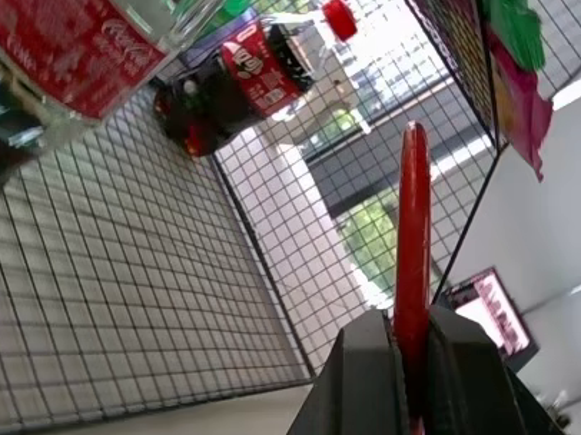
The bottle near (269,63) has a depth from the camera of 37.9 centimetres.
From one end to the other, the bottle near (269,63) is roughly 15.8 centimetres.
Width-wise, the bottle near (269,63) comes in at 6.5 centimetres.
